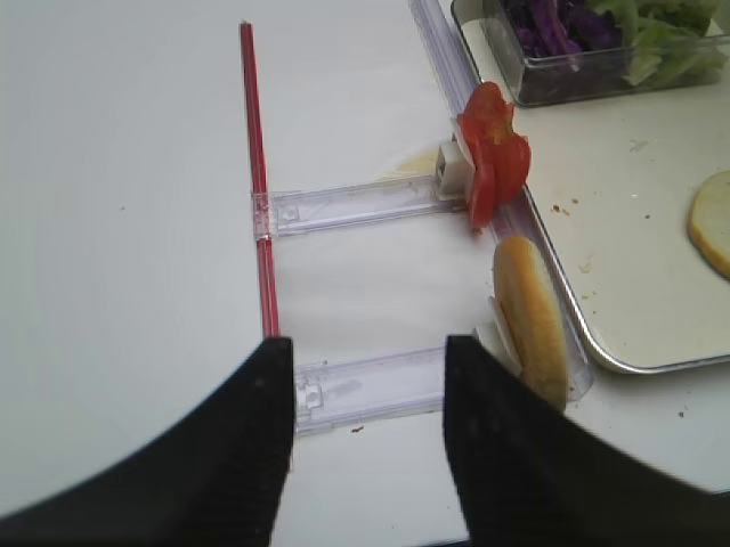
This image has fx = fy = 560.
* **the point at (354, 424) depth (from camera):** 31 centimeters
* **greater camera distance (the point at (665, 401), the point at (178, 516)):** the point at (665, 401)
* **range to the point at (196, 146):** 42 centimeters
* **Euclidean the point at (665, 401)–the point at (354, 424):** 17 centimeters
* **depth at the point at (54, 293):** 35 centimeters
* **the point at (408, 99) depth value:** 45 centimeters
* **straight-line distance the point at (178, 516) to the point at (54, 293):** 35 centimeters
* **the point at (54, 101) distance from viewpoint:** 45 centimeters
